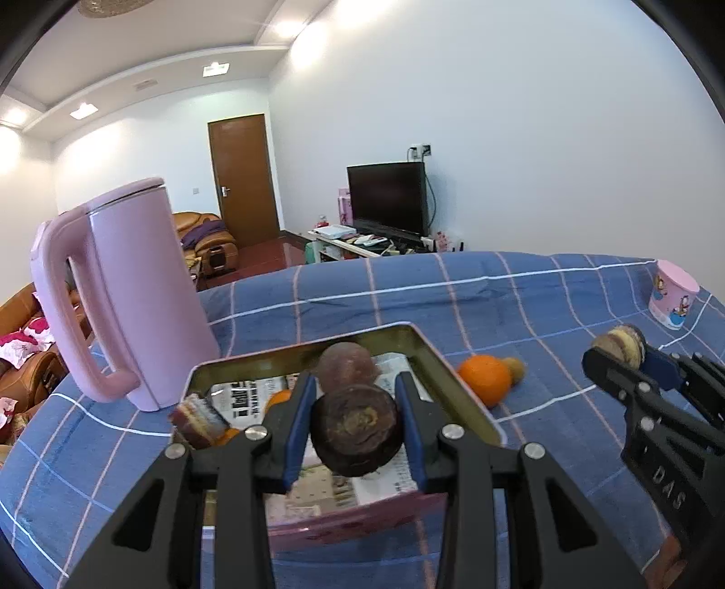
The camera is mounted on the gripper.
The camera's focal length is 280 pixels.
Estimate the distance between the camera and the pink kettle at (122, 294).
(A) 1.9 cm (B) 17.4 cm (C) 4.0 cm (D) 8.4 cm
B
How much is the distance from the blue checked cloth at (521, 294) to the pink kettle at (122, 294)?
(A) 42.7 cm (B) 79.8 cm
A
The dark round passion fruit at (356, 436) and the surface at (408, 229): which is further from the camera?
(A) the surface at (408, 229) (B) the dark round passion fruit at (356, 436)
A
Which lies at a shorter distance from the camera: the kiwi at (516, 368) or the blue checked cloth at (521, 294)?
(A) the blue checked cloth (B) the kiwi
B
Guess how far the pink tin at (471, 398) is from the lens.
(A) 32.2 cm (B) 15.8 cm (C) 65.3 cm
B
The surface at (146, 301): more than 30 cm from the lens or not?
(A) Yes (B) No
B
